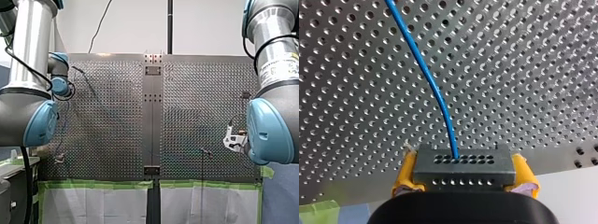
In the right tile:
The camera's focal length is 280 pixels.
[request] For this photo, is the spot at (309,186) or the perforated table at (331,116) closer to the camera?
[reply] perforated table at (331,116)
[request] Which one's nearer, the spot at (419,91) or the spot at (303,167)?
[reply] spot at (419,91)
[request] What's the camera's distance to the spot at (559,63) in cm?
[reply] 36.2
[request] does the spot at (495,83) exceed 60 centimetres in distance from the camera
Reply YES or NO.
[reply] NO.
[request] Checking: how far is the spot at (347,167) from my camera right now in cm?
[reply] 43.4
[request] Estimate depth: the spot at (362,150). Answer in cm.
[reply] 41.8
